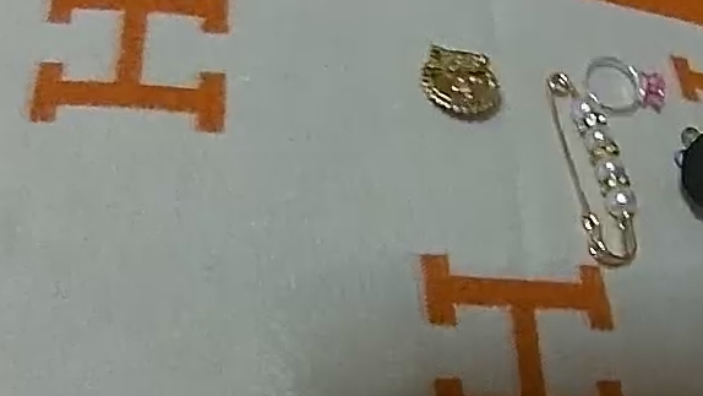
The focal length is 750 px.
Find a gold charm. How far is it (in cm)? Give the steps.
Position in the image: (461, 81)
Edge pixels: (420, 77), (500, 91)
Size in the image = √((500 - 420)² + (91 - 77)²) = 81 px
Physical size ≈ 2.0 cm
Distance from the camera = focal length × physical size / size in the image = 750 × 2.0 / 81 = 18.5 cm
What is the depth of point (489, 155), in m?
0.178
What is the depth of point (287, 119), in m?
0.168
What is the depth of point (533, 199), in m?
0.177
